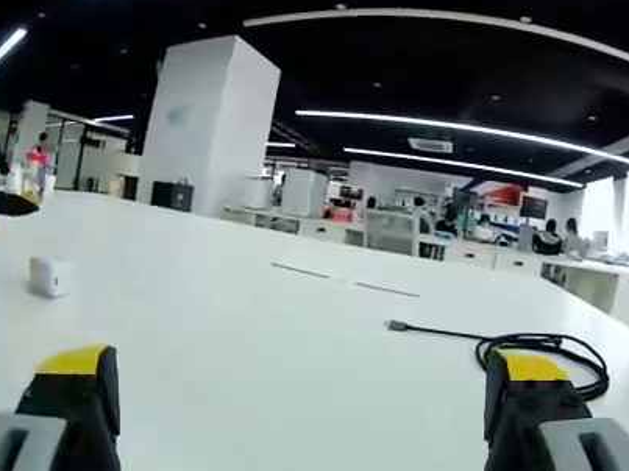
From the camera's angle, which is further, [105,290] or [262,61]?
[262,61]

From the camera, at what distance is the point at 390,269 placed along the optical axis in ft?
2.703

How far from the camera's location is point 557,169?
495.5 cm

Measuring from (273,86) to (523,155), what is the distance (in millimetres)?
4556

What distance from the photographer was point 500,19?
2010 millimetres

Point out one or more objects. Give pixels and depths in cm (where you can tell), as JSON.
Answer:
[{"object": "black Type-C cable", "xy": [533, 348]}, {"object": "white pillar", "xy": [208, 128], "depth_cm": 308.9}, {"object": "adapter", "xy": [49, 276], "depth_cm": 25.0}]

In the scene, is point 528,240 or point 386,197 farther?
point 386,197

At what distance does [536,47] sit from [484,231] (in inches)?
150.57

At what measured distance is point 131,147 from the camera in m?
3.592

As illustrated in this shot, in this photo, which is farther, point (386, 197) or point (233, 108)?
point (386, 197)

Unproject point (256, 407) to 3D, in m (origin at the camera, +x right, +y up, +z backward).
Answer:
(-0.036, -0.112, -0.191)

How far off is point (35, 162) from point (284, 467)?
3.658 ft

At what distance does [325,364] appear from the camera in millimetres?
272

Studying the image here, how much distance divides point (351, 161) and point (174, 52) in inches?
139.69

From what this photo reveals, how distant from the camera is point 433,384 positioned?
0.816 feet

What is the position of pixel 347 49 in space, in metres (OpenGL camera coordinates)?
(0.389, 2.092, -3.281)

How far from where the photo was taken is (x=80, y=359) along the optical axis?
0.082 meters

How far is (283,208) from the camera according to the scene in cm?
292.8
